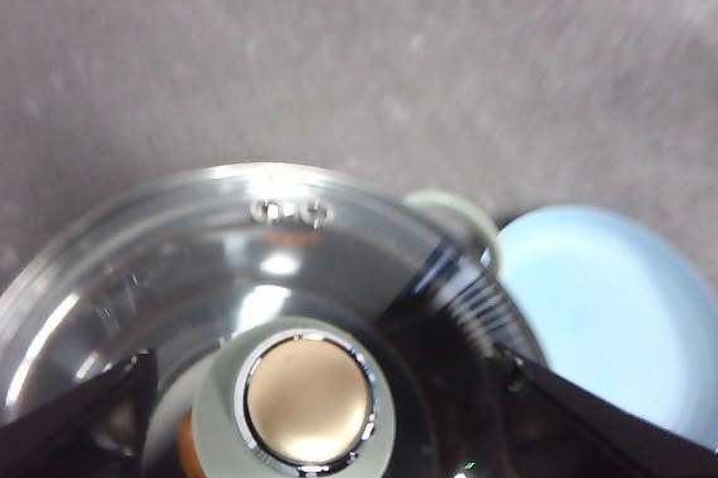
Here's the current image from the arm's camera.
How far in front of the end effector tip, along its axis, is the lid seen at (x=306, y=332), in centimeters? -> 5.2 cm
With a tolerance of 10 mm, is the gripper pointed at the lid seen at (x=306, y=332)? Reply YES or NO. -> NO
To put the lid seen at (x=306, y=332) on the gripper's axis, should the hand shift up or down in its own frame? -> down
